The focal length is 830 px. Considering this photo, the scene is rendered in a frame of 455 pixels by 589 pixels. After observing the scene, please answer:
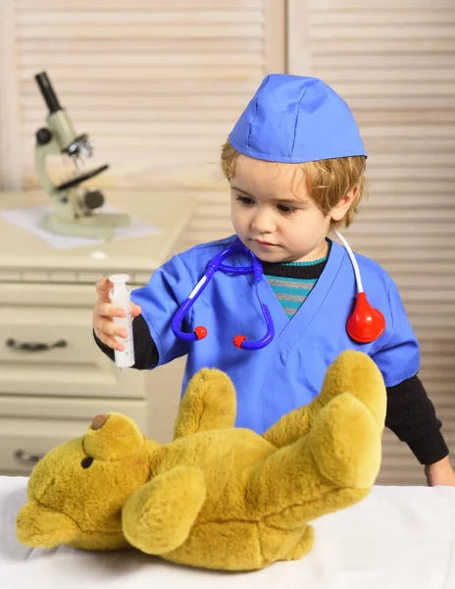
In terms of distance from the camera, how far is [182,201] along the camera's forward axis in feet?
6.88

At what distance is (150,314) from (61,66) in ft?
4.11

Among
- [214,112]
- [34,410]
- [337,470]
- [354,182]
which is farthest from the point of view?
[214,112]

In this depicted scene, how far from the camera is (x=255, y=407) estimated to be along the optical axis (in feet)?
3.48

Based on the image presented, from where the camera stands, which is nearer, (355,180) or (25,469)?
(355,180)

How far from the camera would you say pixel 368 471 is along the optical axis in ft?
2.27

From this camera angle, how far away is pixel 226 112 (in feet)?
6.93

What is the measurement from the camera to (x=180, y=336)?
1.01m

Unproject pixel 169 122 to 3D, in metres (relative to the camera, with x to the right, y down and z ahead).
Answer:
(-0.15, -0.44, 2.13)

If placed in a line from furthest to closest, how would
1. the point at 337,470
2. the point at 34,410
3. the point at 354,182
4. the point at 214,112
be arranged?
the point at 214,112 > the point at 34,410 > the point at 354,182 > the point at 337,470

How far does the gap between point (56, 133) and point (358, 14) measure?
0.79 m

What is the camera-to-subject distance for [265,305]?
1.03 m

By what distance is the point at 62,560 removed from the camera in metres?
0.83

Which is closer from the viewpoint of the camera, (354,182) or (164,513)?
(164,513)

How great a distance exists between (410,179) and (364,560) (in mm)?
1447

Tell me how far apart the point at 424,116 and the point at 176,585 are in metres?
1.59

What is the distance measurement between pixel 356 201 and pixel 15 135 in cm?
130

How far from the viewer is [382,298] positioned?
3.67 ft

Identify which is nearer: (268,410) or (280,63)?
(268,410)

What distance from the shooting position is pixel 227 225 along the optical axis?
217 centimetres

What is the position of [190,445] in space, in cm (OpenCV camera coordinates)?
(-4, 15, 81)

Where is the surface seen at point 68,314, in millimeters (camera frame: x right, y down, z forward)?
(-332, 42, 1734)

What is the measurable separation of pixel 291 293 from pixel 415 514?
12.5 inches
